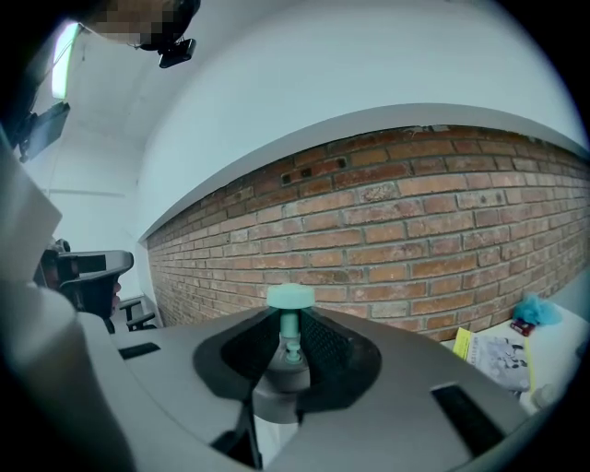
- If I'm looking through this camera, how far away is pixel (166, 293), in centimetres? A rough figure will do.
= 113
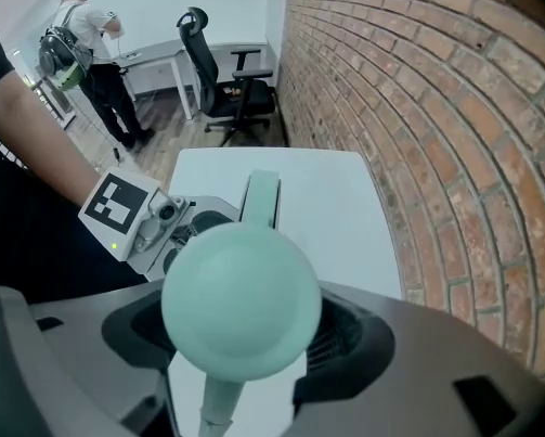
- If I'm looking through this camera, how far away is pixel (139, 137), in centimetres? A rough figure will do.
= 122
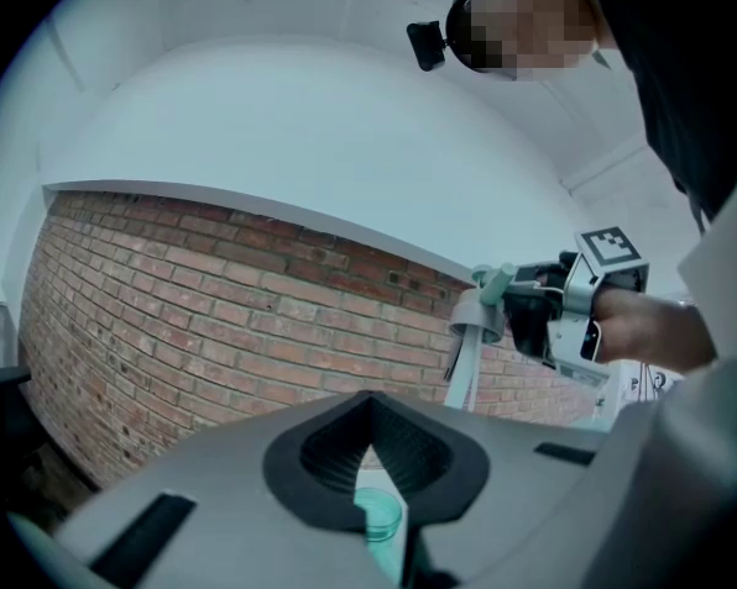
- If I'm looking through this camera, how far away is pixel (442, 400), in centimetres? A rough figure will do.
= 56
